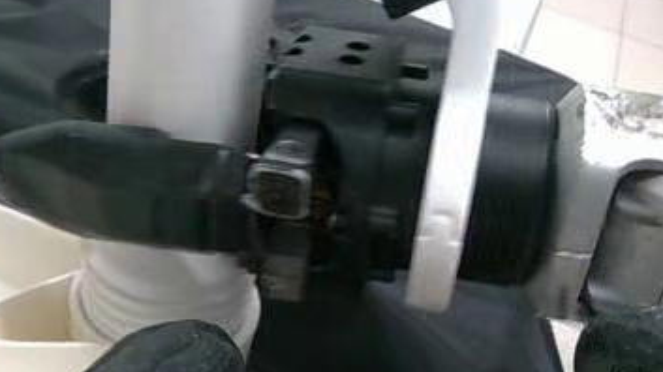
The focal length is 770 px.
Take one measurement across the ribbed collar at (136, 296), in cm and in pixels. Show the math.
Actual span ≈ 5.1 cm
Opposite edges: (70, 289), (260, 309)
Span in pixels = √((260 - 70)² + (309 - 289)²) = 191 px
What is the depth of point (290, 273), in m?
0.173
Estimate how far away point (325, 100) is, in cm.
16.1
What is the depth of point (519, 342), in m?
0.266
